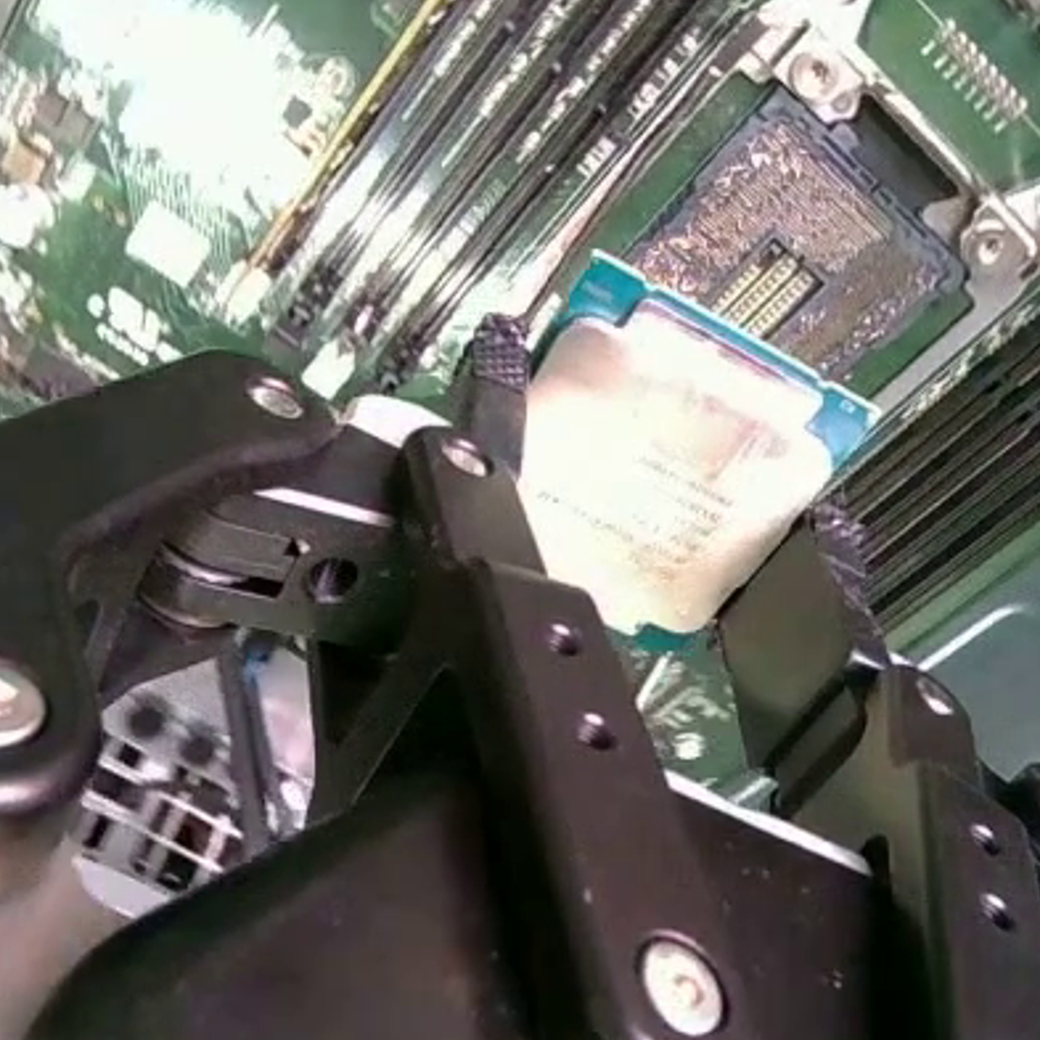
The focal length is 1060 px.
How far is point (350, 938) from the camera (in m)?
0.062
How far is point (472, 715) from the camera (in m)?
0.081
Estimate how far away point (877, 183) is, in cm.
18.9
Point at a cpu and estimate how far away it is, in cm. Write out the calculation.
Position in the image: (689, 475)
Edge pixels: (527, 391), (779, 537)
Apparent size = √((779 - 527)² + (537 - 391)²) = 291 px
Real size ≈ 4.2 cm
Depth = focal length × real size / apparent size = 1060 × 4.2 / 291 = 15.3 cm
